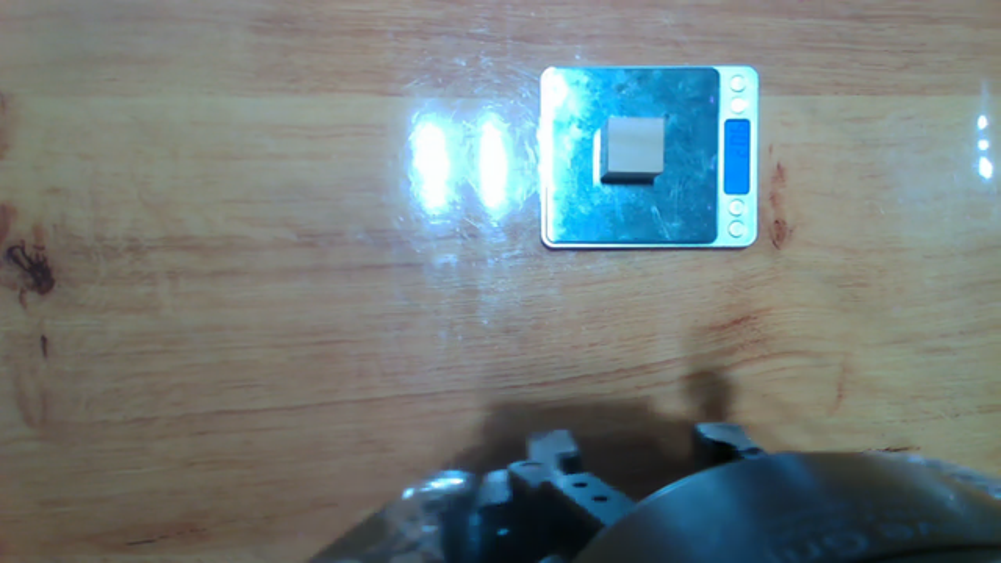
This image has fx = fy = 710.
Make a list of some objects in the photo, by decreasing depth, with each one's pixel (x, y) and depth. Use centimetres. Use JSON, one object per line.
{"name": "silver digital scale", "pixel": [631, 157], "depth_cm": 38.2}
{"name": "beige cube", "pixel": [631, 147], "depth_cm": 38.2}

